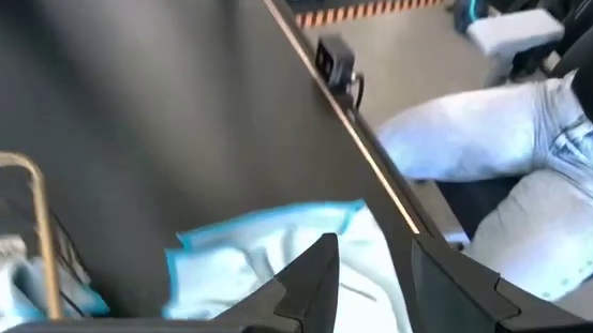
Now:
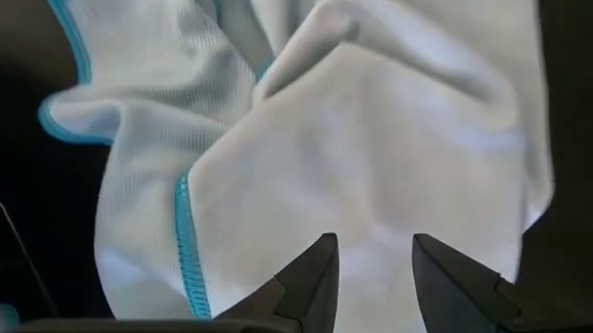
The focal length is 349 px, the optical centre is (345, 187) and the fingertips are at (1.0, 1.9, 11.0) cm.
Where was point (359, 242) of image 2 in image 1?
out of view
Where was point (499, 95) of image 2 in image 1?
[381, 298]
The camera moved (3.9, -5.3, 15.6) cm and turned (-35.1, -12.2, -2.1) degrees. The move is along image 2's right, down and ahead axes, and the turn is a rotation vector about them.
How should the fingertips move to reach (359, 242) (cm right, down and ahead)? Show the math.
Same point in image 1: out of view, so can't triangulate
Depth ≈ 14.4 cm
Right of the camera = (x - centre x) × depth / focal length = (359 - 345) × 14.4 / 349 = 0.6 cm
Down from the camera = (y - centre y) × depth / focal length = (242 - 187) × 14.4 / 349 = 2.3 cm
From the fingertips = (right, down, depth) - fingertips = (0.6, 2.3, 14.4) - (1.0, 1.9, 11.0) = (-0.4, 0.4, 3.4) cm
Between the fingers? no
